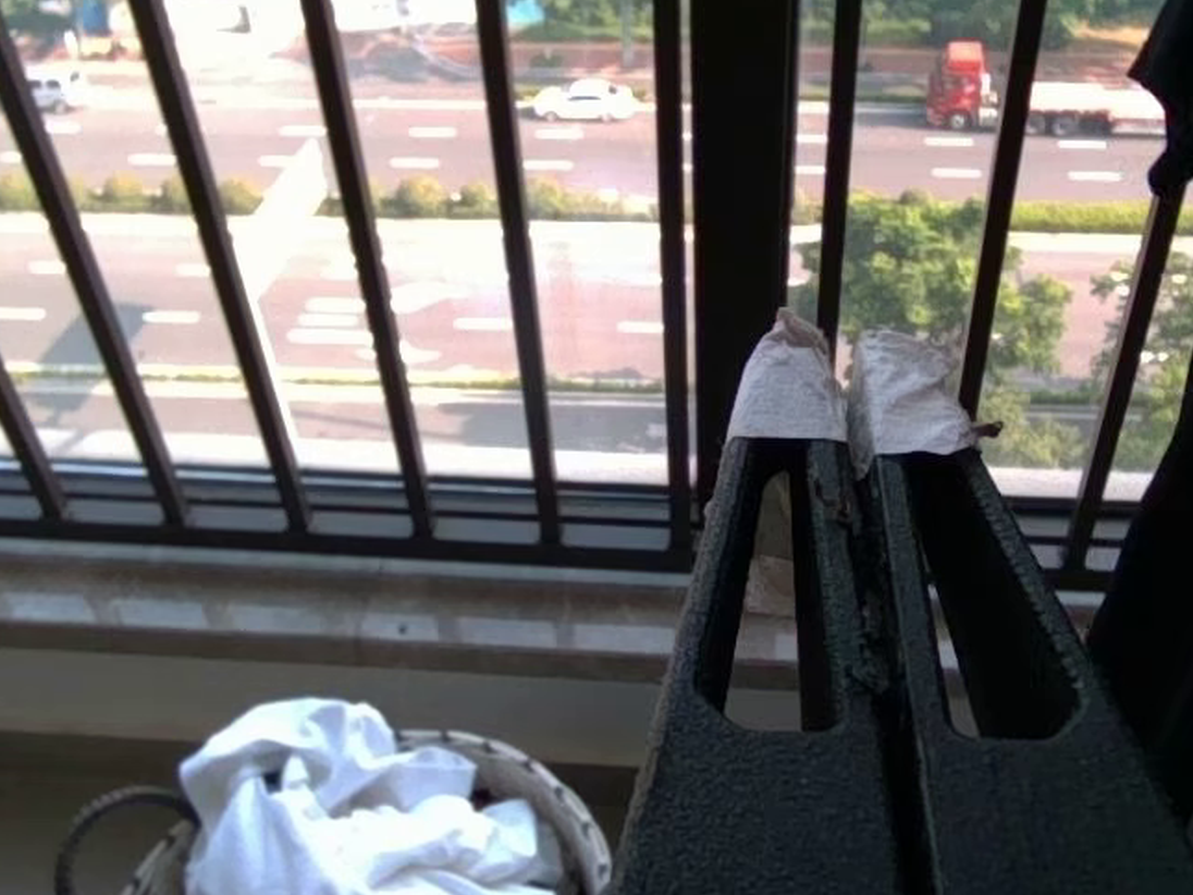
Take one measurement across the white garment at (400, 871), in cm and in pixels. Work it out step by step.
Actual size: about 27.9 cm
Edges: (188, 870), (562, 873)
Apparent size = sqrt((562 - 188)^2 + (873 - 870)^2) = 374 px
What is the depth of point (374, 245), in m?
1.02
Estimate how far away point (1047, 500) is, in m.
1.23
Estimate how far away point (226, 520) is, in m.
1.23
